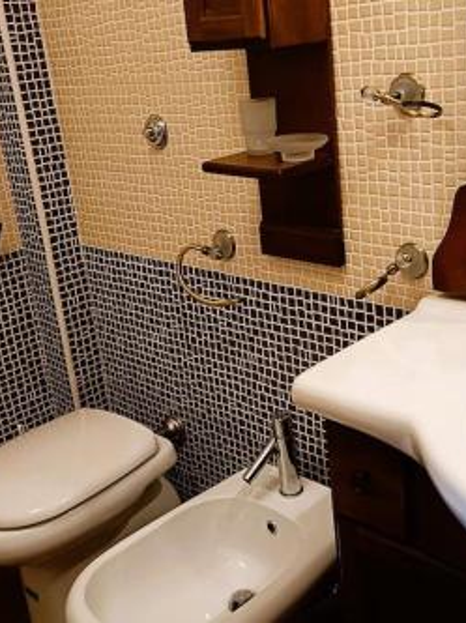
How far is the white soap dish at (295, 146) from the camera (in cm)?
132.4
